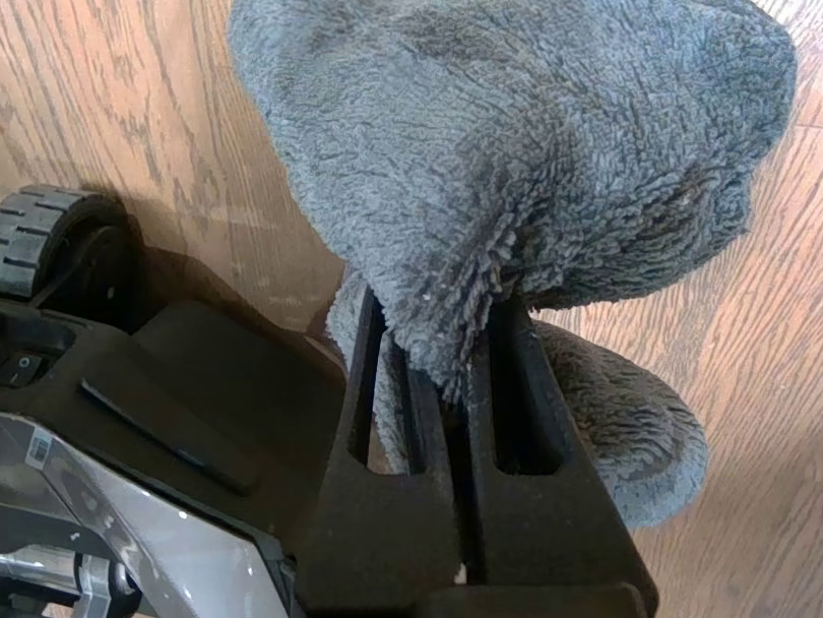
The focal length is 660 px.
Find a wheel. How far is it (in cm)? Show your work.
Position in the image: (45, 215)
Opposite edges: (8, 196), (58, 264)
Size in the image = √((58 - 8)² + (264 - 196)²) = 84 px
Actual size ≈ 6.4 cm
Depth = focal length × actual size / size in the image = 660 × 6.4 / 84 = 50.3 cm
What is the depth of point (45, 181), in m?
0.55
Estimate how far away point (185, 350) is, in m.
0.46
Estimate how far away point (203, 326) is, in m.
0.50
